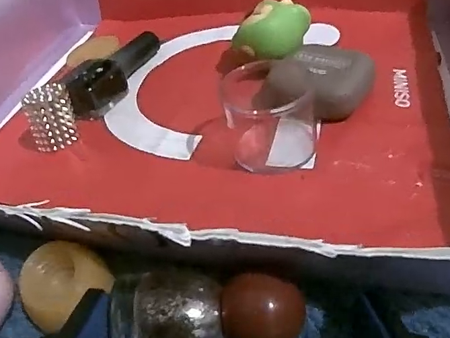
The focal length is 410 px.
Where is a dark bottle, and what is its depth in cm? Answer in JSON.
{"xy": [109, 76], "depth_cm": 22.2}
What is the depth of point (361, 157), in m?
0.172
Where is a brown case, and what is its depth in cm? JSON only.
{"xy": [325, 85], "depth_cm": 18.1}
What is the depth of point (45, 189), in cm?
18.6
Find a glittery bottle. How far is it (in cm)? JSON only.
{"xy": [161, 320], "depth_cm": 11.1}
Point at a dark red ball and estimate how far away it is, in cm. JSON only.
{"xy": [264, 314], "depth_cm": 11.0}
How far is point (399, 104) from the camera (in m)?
0.193
